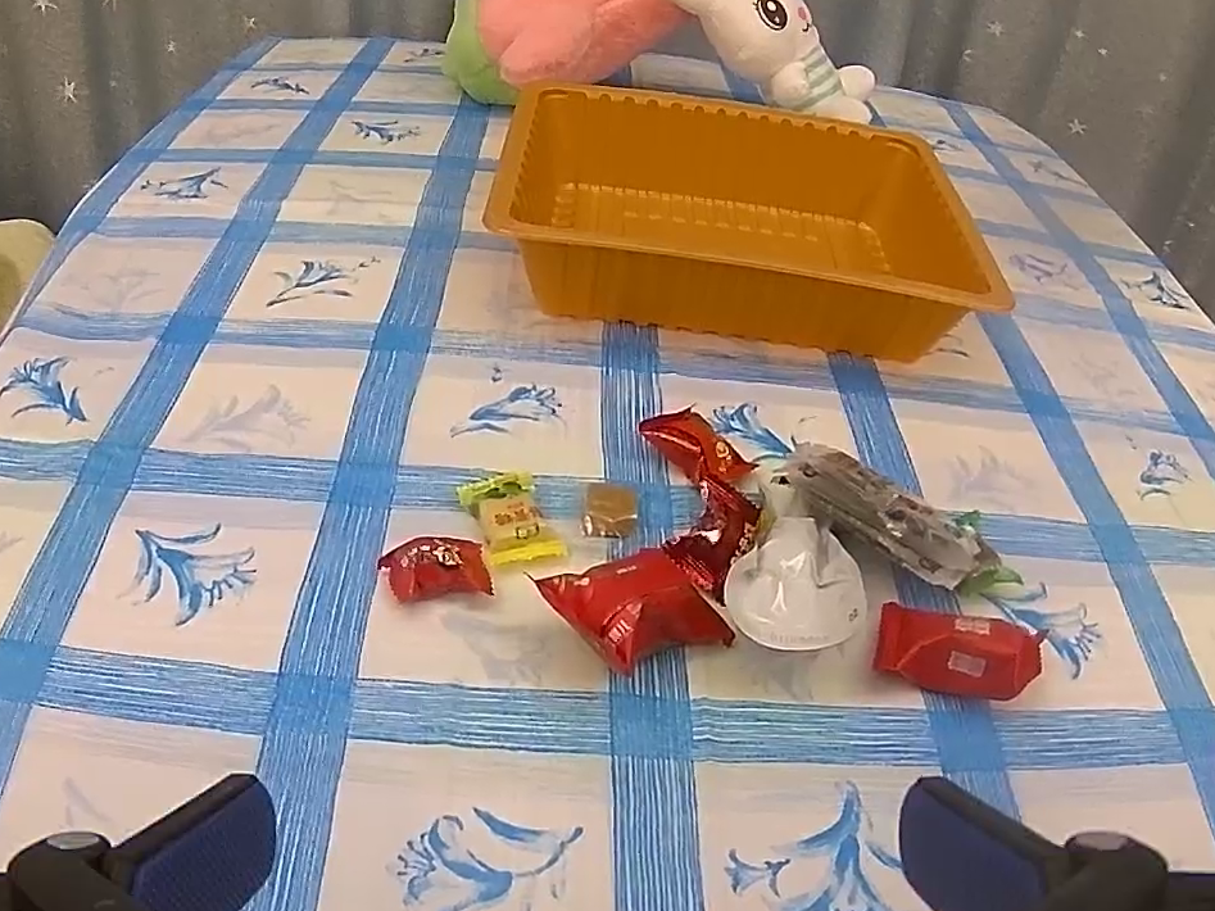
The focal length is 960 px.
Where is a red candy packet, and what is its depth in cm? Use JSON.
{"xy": [639, 604], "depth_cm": 32.1}
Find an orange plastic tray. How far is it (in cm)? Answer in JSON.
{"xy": [725, 217], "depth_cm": 59.5}
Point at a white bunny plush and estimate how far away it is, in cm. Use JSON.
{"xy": [753, 14], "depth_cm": 62.5}
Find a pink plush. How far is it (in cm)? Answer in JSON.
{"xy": [547, 8], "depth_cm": 63.3}
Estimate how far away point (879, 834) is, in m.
0.301
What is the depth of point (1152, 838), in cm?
30.2
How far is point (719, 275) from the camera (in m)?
0.454
